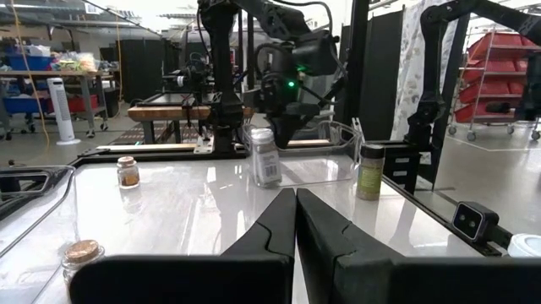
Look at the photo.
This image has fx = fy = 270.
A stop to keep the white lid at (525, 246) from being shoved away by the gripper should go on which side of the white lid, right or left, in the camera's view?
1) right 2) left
1
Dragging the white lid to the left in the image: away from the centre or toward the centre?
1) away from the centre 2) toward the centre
2
